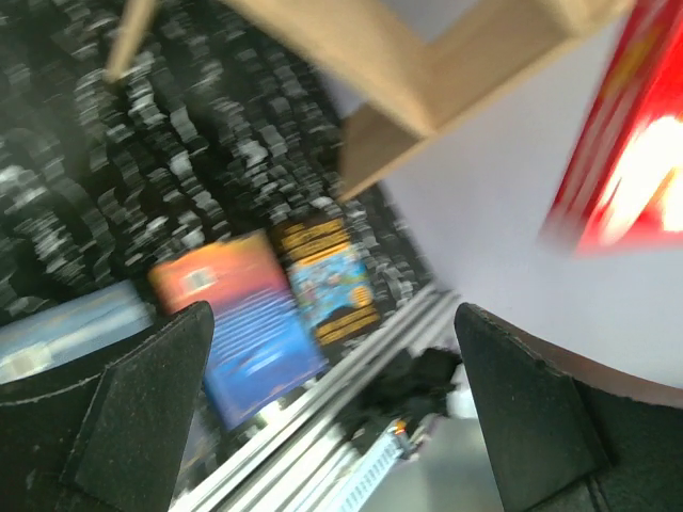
- please estimate depth for the point at x=597, y=340
In millimetres, please. A rough figure will do. Reply in plain English.
- The point at x=597, y=340 sits 746 mm from the camera.
- please estimate depth for the point at x=101, y=176
In millimetres, please. A rough figure will do. Reply in plain English.
- The point at x=101, y=176 sits 493 mm from the camera.
- please estimate depth for the point at x=302, y=244
In millimetres, please. A rough figure will do. Reply in plain English.
- The point at x=302, y=244 sits 633 mm from the camera.
